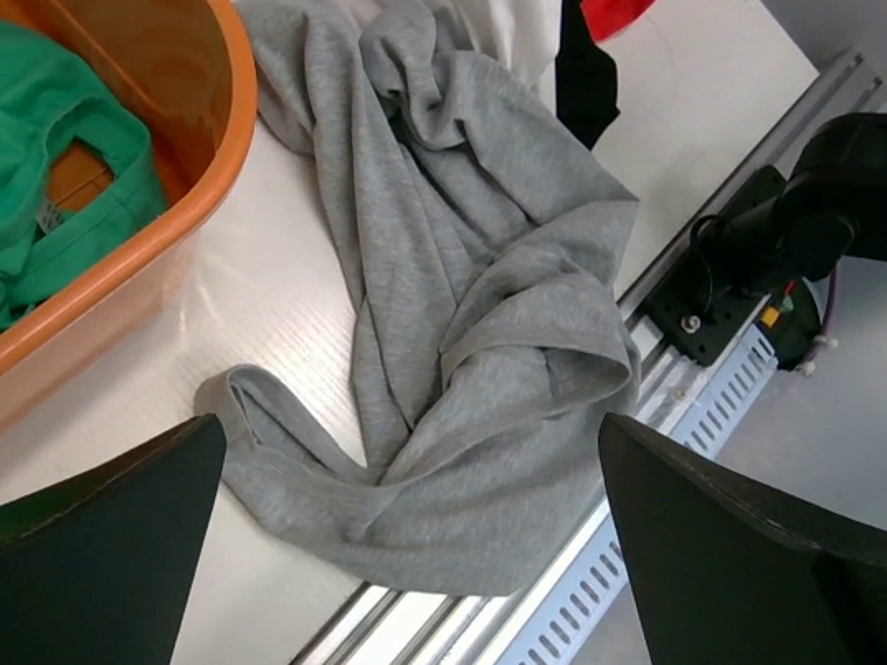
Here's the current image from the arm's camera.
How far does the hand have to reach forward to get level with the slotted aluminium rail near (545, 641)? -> 3.4 cm.
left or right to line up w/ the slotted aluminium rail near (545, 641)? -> Right.
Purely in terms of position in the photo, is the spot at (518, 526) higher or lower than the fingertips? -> Lower.
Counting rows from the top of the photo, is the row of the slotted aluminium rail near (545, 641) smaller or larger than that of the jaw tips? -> Larger.
